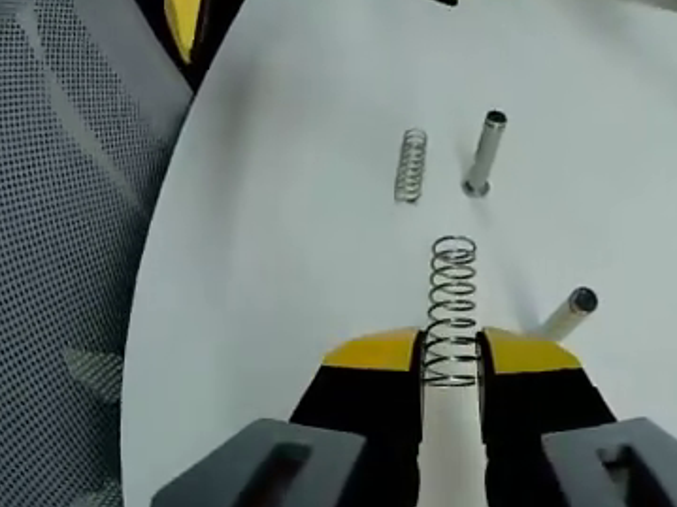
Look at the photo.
Question: need distance the point at 251,44 to the held spring @ 453,287
Answer: 0.306 meters

Question: How far from the point at 234,85 is the point at 215,377?
Answer: 0.239 meters

Question: Of the held spring @ 453,287 and the point at 251,44, which one is farther from the camera?
Answer: the point at 251,44

Question: From the camera, how far is the point at 215,377?
Answer: 0.181 meters

Question: What's the range from the camera to the point at 672,202?
Answer: 0.224 meters

Question: Determine the distance from the point at 672,202 to the point at 487,225.
Answer: 0.163 meters

Question: Between the point at 459,262 and the point at 579,78, which is nearer the lens?
Answer: the point at 459,262

Question: Depth estimate for the point at 234,85, please.
Answer: 0.312 meters

